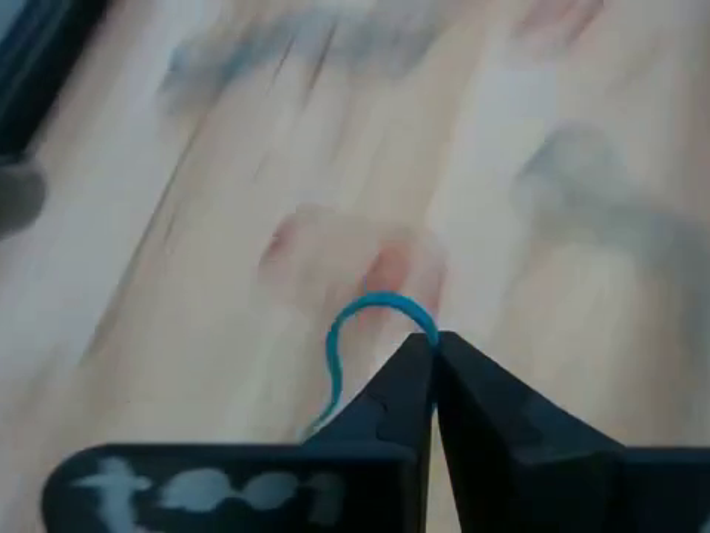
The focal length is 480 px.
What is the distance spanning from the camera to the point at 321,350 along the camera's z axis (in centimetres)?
20.5

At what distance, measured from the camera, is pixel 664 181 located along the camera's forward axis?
194mm

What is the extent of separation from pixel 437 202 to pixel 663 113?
10.9 cm

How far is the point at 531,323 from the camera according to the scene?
189 millimetres

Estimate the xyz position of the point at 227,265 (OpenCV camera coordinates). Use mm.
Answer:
(-59, 0, 228)

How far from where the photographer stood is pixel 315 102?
0.809 ft

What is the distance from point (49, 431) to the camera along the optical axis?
8.69 inches

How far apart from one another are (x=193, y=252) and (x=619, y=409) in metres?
0.196

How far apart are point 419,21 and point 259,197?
12.5 centimetres

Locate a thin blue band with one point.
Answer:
(380, 301)

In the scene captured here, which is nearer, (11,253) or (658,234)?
(658,234)

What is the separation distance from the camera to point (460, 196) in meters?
0.213

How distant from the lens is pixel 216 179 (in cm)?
24.4

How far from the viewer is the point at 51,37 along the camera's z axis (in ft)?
0.940

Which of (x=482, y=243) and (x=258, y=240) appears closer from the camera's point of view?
(x=482, y=243)

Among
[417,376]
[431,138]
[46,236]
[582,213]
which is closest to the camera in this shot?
[417,376]

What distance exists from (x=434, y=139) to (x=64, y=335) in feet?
0.646

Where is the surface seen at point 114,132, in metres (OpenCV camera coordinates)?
(-0.129, -0.072, 0.269)
